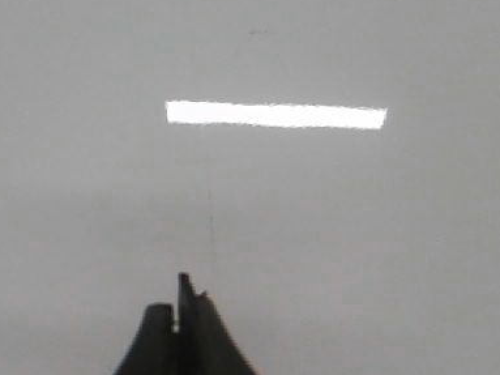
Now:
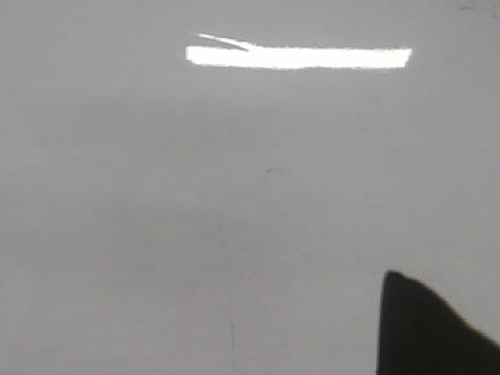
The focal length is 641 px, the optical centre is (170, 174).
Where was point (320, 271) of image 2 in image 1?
[313, 149]
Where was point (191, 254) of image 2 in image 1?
[164, 132]
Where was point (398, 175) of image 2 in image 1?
[400, 35]
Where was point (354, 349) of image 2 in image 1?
[353, 243]
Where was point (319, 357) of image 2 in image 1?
[312, 253]
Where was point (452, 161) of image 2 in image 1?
[460, 17]
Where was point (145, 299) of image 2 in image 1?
[110, 188]
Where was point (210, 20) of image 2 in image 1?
out of view
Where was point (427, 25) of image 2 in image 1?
out of view
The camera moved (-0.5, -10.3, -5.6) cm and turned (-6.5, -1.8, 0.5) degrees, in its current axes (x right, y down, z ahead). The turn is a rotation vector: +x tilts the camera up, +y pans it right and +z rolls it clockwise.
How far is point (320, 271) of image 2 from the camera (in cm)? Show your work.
In image 1: (313, 149)
Lens distortion: small
With the camera's turn undone = (313, 149) rotated by (6.5, 1.8, -0.5) degrees = (335, 74)
Parallax in y = 74 - 271 = -197 px
Pixels from centre = 74 - 174 = -100 px
Depth = (focal length * move down - pixels from centre * move ahead) / parallax = (641 * (-10.3) - (-100) * (-5.6)) / (-197) = (-6602.3 - 560) / (-197) = -7162.3 / (-197) = 36.4 cm
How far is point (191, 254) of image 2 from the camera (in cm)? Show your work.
In image 1: (164, 132)
Lens distortion: small
With the camera's turn undone = (164, 132) rotated by (6.5, 1.8, -0.5) degrees = (184, 58)
Parallax in y = 58 - 254 = -196 px
Pixels from centre = 58 - 174 = -116 px
Depth = (focal length * move down - pixels from centre * move ahead) / parallax = (641 * (-10.3) - (-116) * (-5.6)) / (-196) = (-6602.3 - 649.6) / (-196) = -7251.9 / (-196) = 37.0 cm
